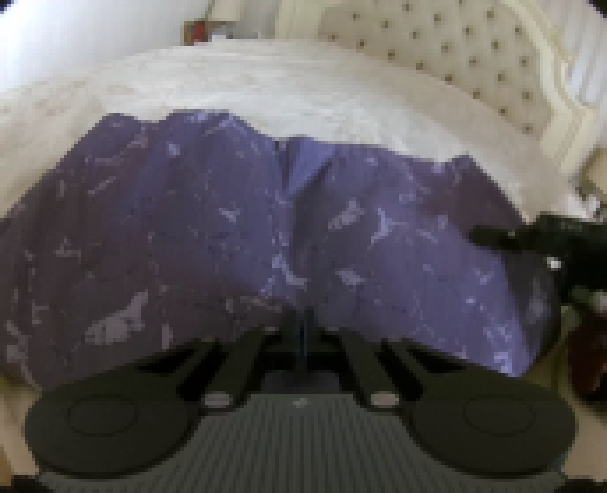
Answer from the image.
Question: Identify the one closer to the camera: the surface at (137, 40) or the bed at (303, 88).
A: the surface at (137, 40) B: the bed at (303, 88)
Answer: B

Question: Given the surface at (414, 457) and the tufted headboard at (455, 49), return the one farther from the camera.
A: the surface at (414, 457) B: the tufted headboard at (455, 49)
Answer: B

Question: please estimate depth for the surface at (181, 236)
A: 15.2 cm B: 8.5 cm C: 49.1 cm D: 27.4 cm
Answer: A

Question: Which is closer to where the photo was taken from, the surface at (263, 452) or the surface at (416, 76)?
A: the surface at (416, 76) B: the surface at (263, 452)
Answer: B

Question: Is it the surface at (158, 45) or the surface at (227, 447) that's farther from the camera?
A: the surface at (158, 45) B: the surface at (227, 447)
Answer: A

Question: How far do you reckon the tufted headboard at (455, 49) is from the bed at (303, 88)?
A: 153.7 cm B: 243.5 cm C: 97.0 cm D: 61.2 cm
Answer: C

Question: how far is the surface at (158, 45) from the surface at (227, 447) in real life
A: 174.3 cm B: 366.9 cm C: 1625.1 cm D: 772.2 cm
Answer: A

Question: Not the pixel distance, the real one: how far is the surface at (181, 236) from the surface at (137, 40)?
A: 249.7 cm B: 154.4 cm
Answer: B

